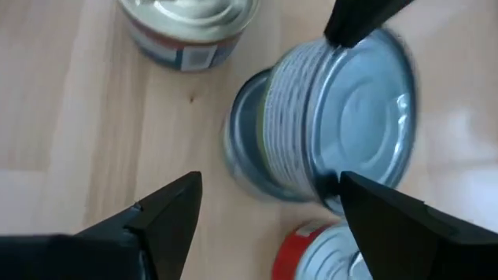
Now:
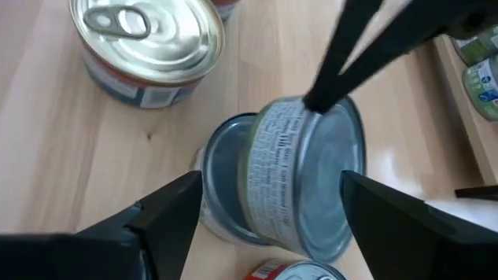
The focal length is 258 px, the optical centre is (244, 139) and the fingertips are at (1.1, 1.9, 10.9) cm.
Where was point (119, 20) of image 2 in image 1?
out of view
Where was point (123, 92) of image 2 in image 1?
[164, 56]
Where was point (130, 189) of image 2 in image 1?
[175, 158]
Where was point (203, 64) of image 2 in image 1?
[240, 19]
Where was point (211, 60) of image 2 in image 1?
[248, 13]
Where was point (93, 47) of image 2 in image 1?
[132, 12]
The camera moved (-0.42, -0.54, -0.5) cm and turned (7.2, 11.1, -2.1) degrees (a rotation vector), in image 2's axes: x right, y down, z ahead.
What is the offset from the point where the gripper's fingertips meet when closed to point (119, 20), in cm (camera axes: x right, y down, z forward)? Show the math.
Same point in image 1: out of view, so can't triangulate
Depth by eye ≈ 14.4 cm
Right of the camera = (x - centre x) · depth / focal length = (119 - 244) · 14.4 / 258 = -7.0 cm
Down from the camera = (y - centre y) · depth / focal length = (20 - 139) · 14.4 / 258 = -6.6 cm
Offset = (right, down, depth) - fingertips = (-7.0, -6.6, 14.4) - (1.1, 1.9, 10.9) = (-8.1, -8.5, 3.5) cm
Between the fingers? no
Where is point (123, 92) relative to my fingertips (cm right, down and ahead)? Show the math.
Same point in image 1: (164, 56)
Lens distortion: small
With the camera's turn undone = (164, 56) rotated by (-7.2, -11.1, 2.1) degrees = (112, 82)
Shift in x = 112 - 123 = -11 px
Pixels from centre = 112 - 244 = -132 px
Depth = (focal length · move right - pixels from centre · move ahead) / shift = (258 · (-0.42) - (-132) · (-0.5)) / (-11) = (-108.36 - 66) / (-11) = -174.36 / (-11) = 15.9 cm
Right of the camera = (x - centre x) · depth / focal length = (123 - 244) · 15.9 / 258 = -7.5 cm
Down from the camera = (y - centre y) · depth / focal length = (92 - 139) · 15.9 / 258 = -2.9 cm
Offset = (right, down, depth) - fingertips = (-7.5, -2.9, 15.9) - (1.1, 1.9, 10.9) = (-8.6, -4.8, 5.0) cm
Between the fingers? no
